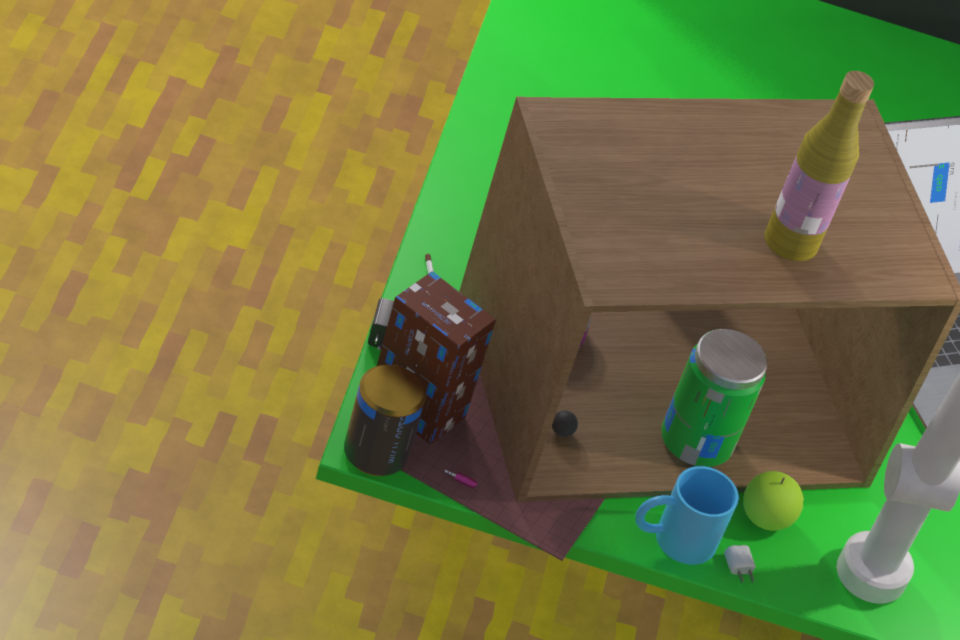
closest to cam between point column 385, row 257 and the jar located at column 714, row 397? The jar located at column 714, row 397
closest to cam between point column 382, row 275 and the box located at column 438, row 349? The box located at column 438, row 349
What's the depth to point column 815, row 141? 2.48 meters
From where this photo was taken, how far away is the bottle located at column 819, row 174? 2.49 meters
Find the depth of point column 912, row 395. 2.70 meters
